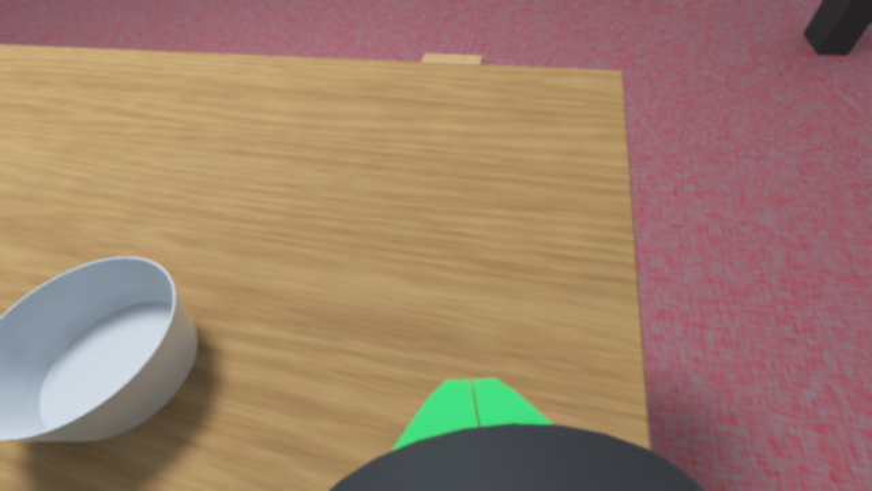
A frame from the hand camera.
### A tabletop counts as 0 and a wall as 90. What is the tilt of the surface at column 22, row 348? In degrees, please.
about 77 deg

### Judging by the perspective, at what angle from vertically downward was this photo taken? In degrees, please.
about 40 deg

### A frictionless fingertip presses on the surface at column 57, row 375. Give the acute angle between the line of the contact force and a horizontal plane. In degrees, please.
about 90 deg

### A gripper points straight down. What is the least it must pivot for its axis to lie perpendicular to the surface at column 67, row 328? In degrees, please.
about 76 deg

